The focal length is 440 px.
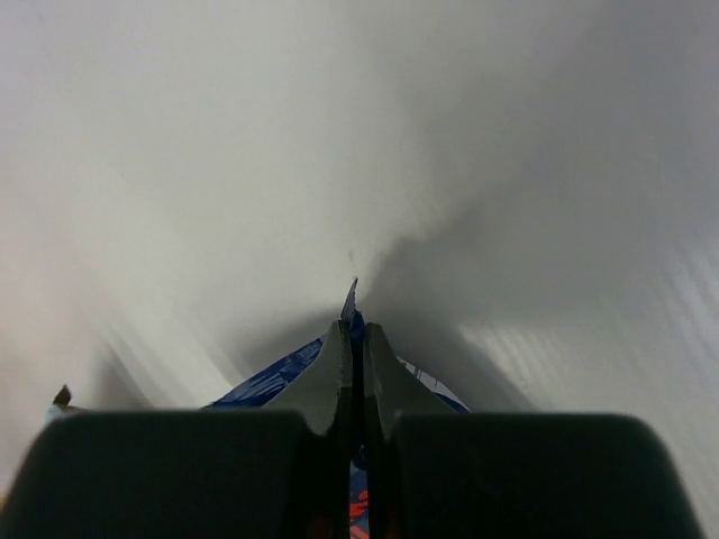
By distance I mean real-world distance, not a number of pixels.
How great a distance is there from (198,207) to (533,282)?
132mm

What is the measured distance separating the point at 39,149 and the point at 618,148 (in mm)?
253

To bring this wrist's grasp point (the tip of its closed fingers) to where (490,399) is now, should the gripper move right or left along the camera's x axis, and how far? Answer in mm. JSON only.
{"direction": "right", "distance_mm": 46}

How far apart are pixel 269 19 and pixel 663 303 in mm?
137

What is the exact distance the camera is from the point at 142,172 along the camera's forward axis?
0.19 metres

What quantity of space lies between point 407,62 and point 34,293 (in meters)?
0.30

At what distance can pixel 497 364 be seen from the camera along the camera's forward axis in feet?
0.47

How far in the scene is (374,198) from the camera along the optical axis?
0.14 m

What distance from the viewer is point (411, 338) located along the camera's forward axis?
0.16 meters

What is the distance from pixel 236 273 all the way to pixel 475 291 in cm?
10.2

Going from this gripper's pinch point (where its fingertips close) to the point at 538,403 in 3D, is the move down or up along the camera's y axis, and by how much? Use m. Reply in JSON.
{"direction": "down", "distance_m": 0.023}

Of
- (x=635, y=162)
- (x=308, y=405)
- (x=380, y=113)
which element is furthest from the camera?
(x=380, y=113)

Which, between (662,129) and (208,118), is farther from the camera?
(208,118)

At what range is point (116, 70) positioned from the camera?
0.555 feet

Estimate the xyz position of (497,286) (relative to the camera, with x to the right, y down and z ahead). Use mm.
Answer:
(40, 4, 133)

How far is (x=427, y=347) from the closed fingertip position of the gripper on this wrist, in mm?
26

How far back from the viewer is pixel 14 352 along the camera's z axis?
0.37 meters

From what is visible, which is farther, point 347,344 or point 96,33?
point 96,33

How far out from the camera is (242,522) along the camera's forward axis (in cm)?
2.9

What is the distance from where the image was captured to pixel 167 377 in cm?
25.7

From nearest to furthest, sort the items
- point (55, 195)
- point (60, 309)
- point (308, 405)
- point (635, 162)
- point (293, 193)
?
1. point (308, 405)
2. point (635, 162)
3. point (293, 193)
4. point (55, 195)
5. point (60, 309)

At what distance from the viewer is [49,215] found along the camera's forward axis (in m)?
0.24

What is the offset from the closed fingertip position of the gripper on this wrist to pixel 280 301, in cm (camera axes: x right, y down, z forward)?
(-3.3, -0.8, 3.2)

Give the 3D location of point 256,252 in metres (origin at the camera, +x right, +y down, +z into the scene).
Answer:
(-0.043, -0.009, 0.176)

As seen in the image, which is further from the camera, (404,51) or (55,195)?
(55,195)

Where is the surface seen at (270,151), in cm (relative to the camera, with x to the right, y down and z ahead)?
(-3.2, -4.2, 15.1)
